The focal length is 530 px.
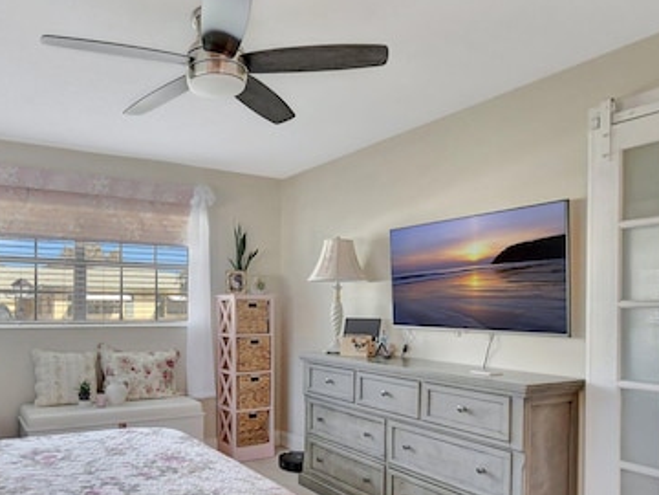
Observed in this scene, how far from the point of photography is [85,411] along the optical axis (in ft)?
11.0

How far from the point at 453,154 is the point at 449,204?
0.29 metres

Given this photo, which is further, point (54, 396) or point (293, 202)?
point (293, 202)

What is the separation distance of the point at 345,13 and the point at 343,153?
6.54 ft

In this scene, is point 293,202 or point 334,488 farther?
point 293,202

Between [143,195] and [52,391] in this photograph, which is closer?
[52,391]

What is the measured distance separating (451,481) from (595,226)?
54.8 inches

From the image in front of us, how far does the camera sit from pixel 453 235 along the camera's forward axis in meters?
3.32

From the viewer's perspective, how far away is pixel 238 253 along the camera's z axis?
14.9 feet

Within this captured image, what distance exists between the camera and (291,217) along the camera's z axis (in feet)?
15.9

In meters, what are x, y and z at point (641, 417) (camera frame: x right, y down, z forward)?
(1.32, 0.74, 2.51)

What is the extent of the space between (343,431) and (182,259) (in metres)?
1.98

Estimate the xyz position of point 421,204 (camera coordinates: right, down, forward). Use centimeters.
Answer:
(56, -26, 362)

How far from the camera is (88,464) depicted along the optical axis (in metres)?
1.81

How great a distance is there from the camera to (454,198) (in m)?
3.42

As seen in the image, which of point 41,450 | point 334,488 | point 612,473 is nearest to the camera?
point 41,450

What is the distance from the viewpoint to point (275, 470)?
3.95m

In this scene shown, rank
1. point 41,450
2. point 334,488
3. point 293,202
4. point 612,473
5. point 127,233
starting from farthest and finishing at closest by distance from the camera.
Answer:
point 293,202 → point 127,233 → point 334,488 → point 612,473 → point 41,450

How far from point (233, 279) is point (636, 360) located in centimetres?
282

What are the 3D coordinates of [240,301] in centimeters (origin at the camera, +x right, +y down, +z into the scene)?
(-72, 43, 419)

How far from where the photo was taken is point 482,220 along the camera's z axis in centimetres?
317

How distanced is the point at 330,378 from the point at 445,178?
4.73 feet

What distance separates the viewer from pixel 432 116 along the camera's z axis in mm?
3502
